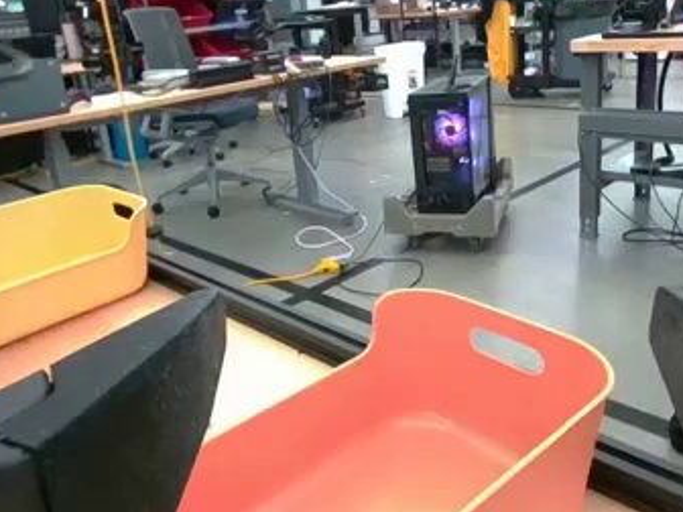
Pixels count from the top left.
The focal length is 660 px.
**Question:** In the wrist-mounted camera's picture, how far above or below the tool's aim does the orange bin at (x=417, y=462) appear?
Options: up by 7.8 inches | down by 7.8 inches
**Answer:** down by 7.8 inches

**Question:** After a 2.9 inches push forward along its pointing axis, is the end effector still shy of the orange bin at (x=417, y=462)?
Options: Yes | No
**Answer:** Yes

